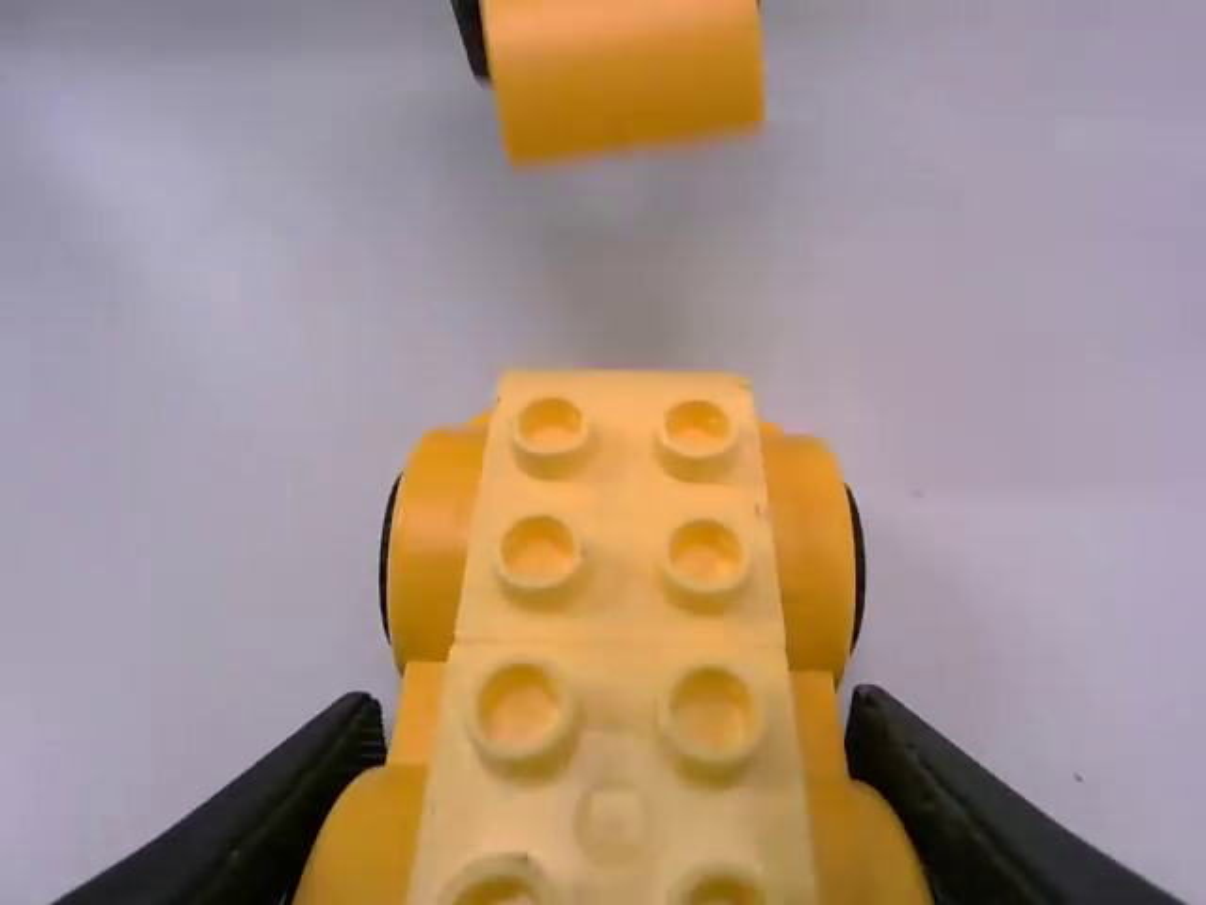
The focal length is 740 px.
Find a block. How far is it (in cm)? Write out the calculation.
Pixel: (605, 773)
Edge pixels: (430, 773), (801, 773)
Apparent size = 801 − 430 = 371 px
Actual size ≈ 3.3 cm
Depth = focal length × actual size ÷ apparent size = 740 × 3.3 ÷ 371 = 6.6 cm
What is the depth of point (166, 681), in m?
0.109
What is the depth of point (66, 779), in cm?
10.0
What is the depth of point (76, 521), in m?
0.127
